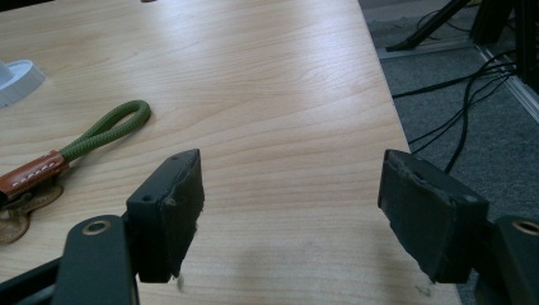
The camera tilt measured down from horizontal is 49°.
